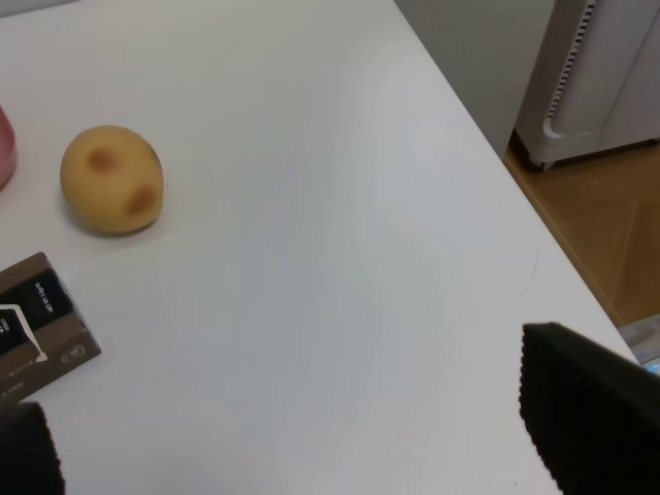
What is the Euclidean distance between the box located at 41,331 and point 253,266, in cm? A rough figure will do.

12 centimeters

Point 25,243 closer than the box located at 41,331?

no

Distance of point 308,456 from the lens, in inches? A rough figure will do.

12 inches

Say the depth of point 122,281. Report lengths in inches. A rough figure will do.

15 inches

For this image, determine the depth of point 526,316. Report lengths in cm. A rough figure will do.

36 centimeters

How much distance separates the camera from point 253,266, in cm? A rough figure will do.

38 centimeters

